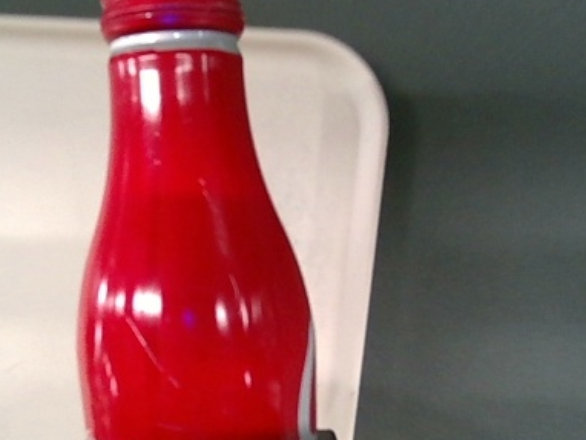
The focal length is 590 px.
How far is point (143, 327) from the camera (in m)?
0.106
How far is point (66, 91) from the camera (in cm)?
24.8
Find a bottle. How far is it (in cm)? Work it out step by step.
Pixel: (197, 334)
Edge pixels: (85, 279), (301, 276)
Size in the image = sqrt((301 - 85)**2 + (279 - 276)**2) = 216 px
True size ~ 4.2 cm
Depth = focal length * true size / size in the image = 590 * 4.2 / 216 = 11.5 cm
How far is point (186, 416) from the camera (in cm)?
10.6
